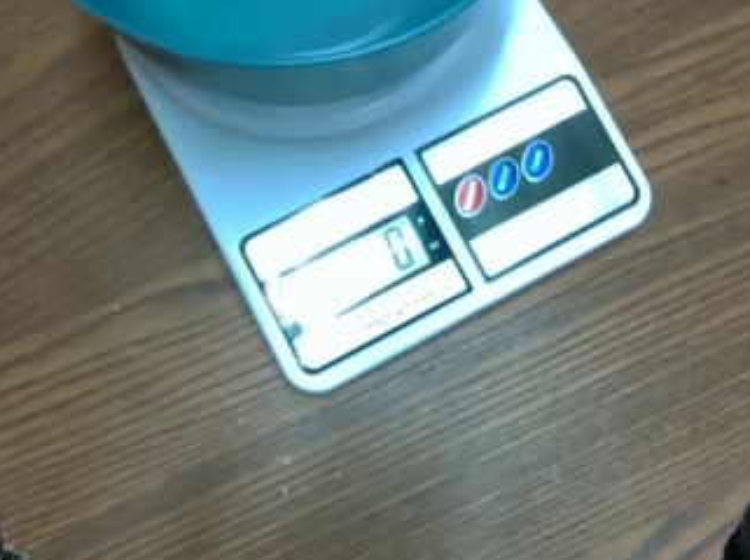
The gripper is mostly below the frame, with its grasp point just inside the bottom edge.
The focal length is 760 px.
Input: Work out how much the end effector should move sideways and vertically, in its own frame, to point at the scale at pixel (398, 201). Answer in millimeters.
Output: It's 10 millimeters to the right and 21 millimeters down in the gripper's frame.
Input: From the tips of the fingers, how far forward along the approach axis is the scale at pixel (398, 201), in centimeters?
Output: 19.2 centimeters along the approach axis.
